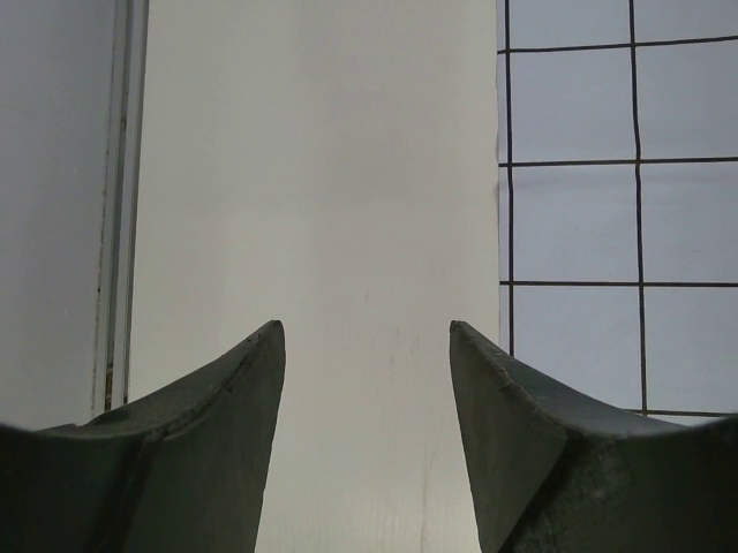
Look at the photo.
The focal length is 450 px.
Operator: What distance separates pixel (x=340, y=423) from the camera in cm? Return JSON.
Robot: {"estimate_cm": 31.1}
Operator: Estimate the distance between the camera and pixel (x=502, y=172). In cm, please. Return JSON.
Robot: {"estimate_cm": 30.9}
Operator: What's the as-the-crow-flies distance from pixel (x=345, y=521) to pixel (x=363, y=141) in cm? Return JSON.
Robot: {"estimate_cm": 26.7}
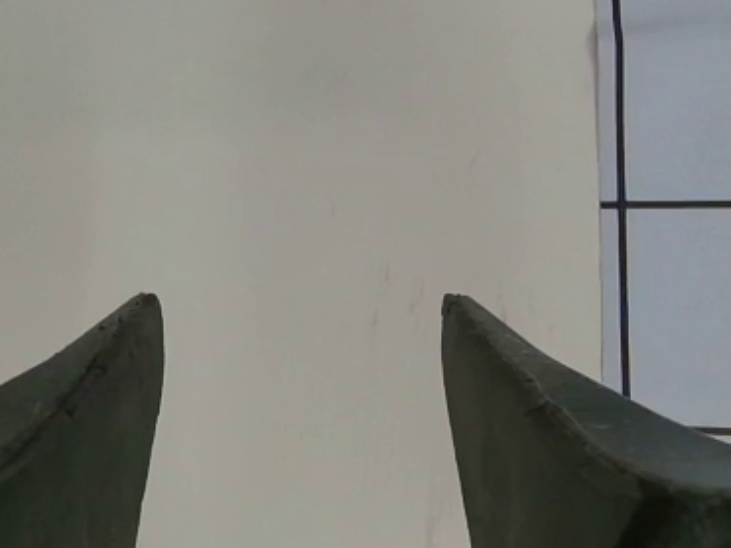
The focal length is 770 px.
Operator: What distance separates pixel (x=324, y=101) from the camera in cm? Return JSON.
Robot: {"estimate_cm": 30.3}
Operator: Estimate the distance between the camera and pixel (x=464, y=276). In cm, please. Return JSON.
Robot: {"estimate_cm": 29.8}
Operator: What's the as-the-crow-flies distance from pixel (x=464, y=276) to pixel (x=613, y=146) in cm? Return JSON.
Robot: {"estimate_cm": 7.4}
